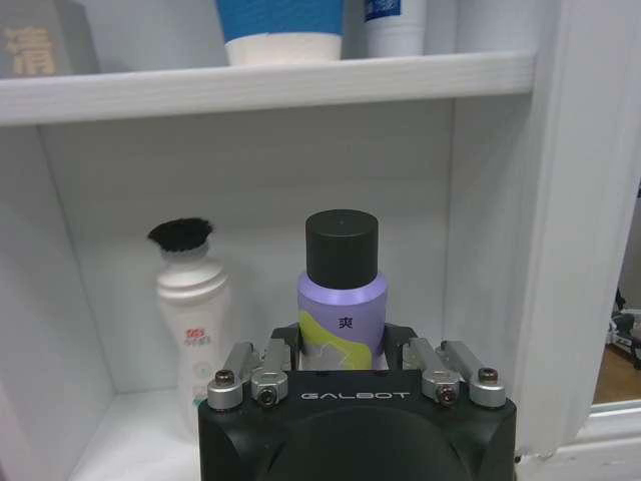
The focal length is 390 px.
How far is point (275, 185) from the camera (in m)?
0.271
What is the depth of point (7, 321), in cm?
20.6
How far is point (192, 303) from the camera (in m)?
0.218
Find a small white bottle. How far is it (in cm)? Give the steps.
Position in the image: (192, 286)
Opposite edges: (171, 330), (228, 318)
Span in pixels = sqrt((228 - 171)^2 + (330 - 318)^2) = 58 px
True span: about 3.3 cm
Distance = focal length * true span / span in pixels = 390 * 3.3 / 58 = 22.2 cm
